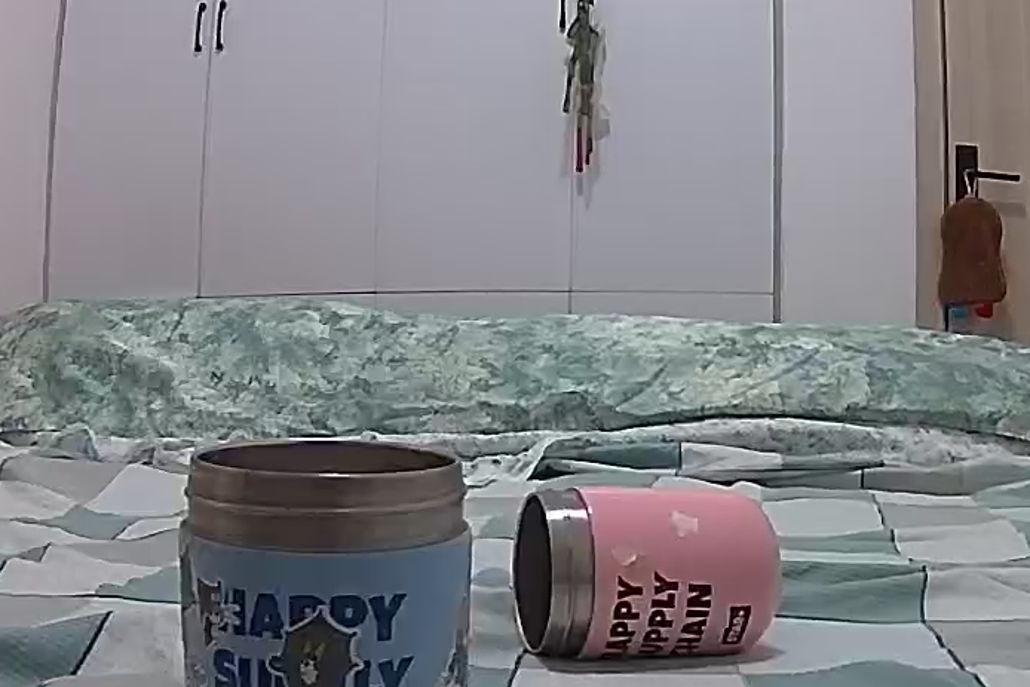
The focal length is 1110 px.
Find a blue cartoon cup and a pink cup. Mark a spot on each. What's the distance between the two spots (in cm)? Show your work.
Blue cartoon cup: pixel (328, 557), depth ~ 26.7 cm
Pink cup: pixel (616, 570), depth ~ 49.1 cm
Difference across the image ~ 7.0 cm
Depth difference = 49.1 - 26.7 = 22.4 cm
Total distance = sqrt(difference across the image**2 + depth difference**2) = sqrt(7.0**2 + 22.4**2) = 23.5 cm
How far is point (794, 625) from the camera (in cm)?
57.2
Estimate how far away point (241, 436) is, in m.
1.149
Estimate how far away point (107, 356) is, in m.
1.254
